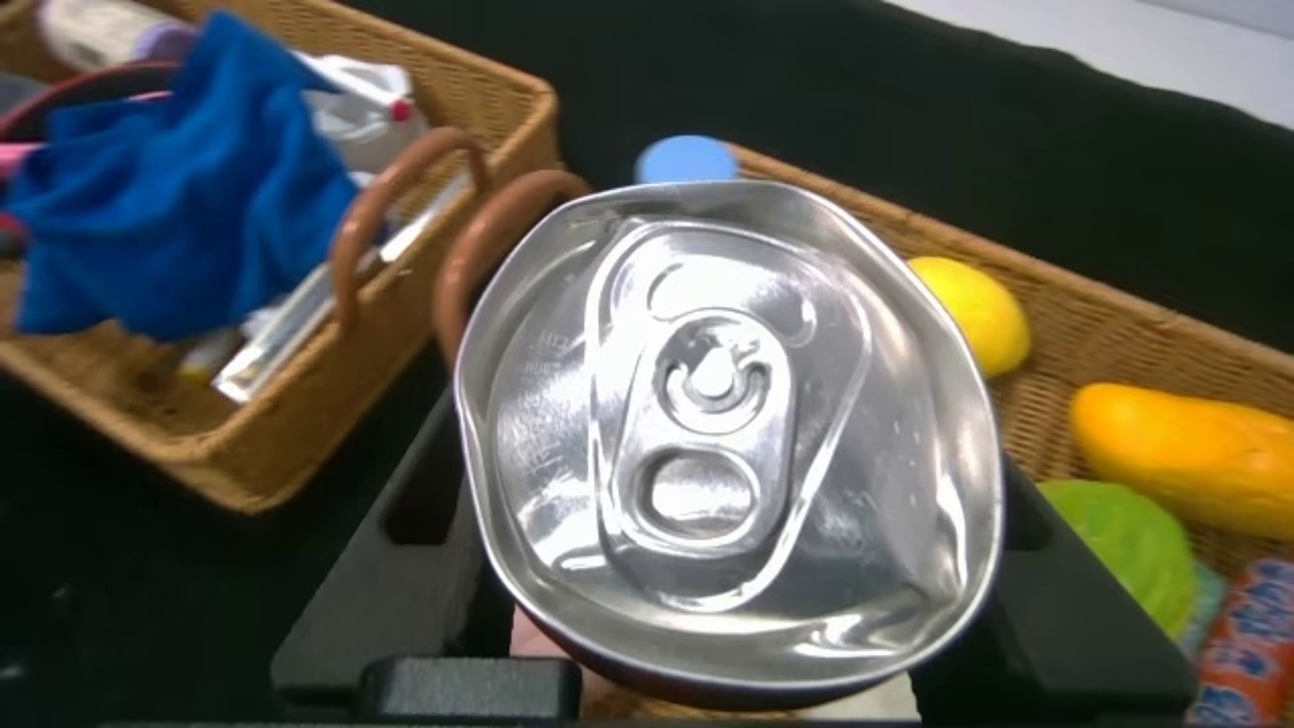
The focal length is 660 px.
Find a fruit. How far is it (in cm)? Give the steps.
Position in the image: (977, 300)
Edge pixels: (948, 260), (1017, 364)
Size in pixels = √((1017 - 948)² + (364 - 260)²) = 125 px
True size ≈ 6.4 cm
Distance from the camera = focal length × true size / size in pixels = 660 × 6.4 / 125 = 33.8 cm
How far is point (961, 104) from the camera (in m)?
0.513
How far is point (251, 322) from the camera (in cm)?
35.1
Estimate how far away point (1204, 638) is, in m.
0.279
